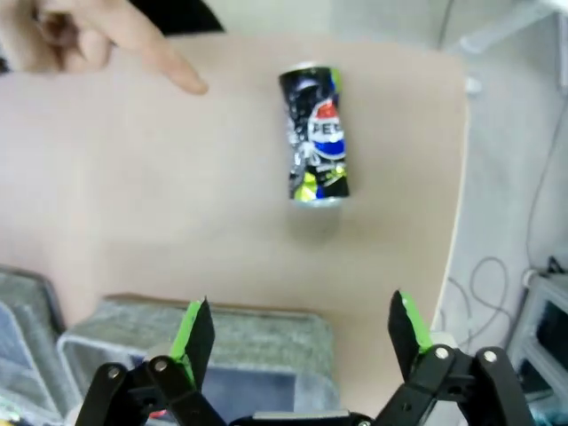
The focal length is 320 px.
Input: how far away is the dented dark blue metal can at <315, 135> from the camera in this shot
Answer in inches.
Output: 9.7 inches
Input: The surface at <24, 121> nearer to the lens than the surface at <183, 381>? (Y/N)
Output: N
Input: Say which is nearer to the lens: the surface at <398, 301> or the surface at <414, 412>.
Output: the surface at <414, 412>
